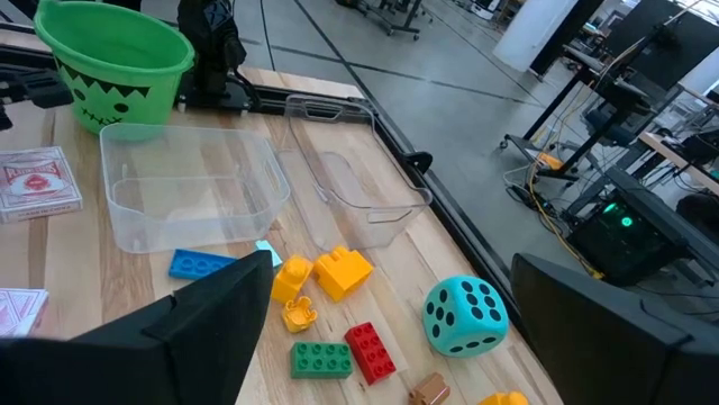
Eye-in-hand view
Operator: From the camera's viewpoint, would 'go right of the blue brick at (x=193, y=264)' be a good hint for finding the cyan die at (x=465, y=320)?
Robot: yes
Operator: If a finger tracing straight across the picture must touch the cyan die at (x=465, y=320) before the blue brick at (x=193, y=264), does it start from the left or right?
Robot: right
